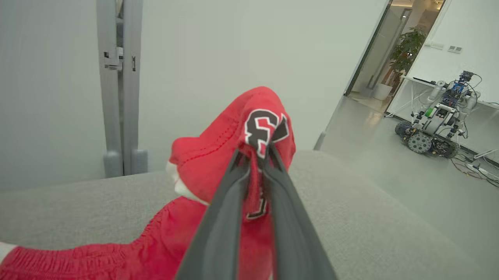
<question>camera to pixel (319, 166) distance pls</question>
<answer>about 20.7 inches</answer>
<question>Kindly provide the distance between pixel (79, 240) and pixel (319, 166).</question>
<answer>about 19.8 inches</answer>
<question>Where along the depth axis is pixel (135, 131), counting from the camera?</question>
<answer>about 20.5 inches</answer>
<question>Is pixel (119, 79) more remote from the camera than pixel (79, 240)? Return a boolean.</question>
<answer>true</answer>
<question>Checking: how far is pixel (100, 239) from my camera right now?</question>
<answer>about 8.2 inches</answer>
